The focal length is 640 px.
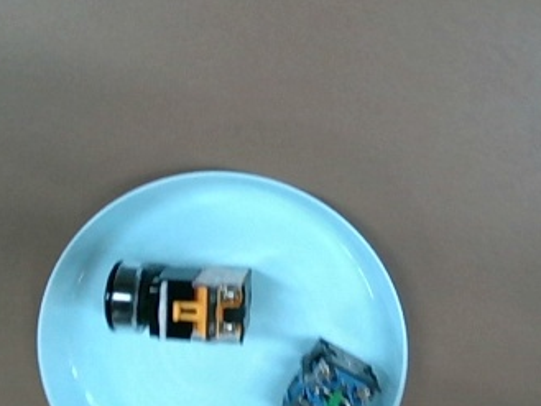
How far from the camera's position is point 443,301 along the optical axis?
326 millimetres

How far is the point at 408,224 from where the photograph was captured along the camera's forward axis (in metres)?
0.32

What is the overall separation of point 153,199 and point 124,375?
98 millimetres

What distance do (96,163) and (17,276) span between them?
2.96 inches

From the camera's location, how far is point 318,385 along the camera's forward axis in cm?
31.0

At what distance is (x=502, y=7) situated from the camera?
11.80 inches

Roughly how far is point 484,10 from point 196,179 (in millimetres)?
159

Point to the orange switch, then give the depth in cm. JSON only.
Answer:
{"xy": [180, 299], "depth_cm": 29.5}

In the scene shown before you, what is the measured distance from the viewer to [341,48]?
307mm

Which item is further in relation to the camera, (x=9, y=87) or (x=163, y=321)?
(x=9, y=87)

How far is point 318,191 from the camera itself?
0.32 m

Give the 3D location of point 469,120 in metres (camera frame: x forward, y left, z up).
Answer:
(0.310, -0.097, 0.040)

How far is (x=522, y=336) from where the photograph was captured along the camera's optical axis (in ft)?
1.07

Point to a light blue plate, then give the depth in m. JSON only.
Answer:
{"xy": [115, 403], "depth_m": 0.339}

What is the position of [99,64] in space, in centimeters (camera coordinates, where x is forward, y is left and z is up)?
(31.3, 8.4, 6.8)

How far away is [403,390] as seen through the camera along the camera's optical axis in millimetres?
335

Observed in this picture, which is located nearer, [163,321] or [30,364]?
[163,321]

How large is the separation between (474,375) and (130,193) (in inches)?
7.86
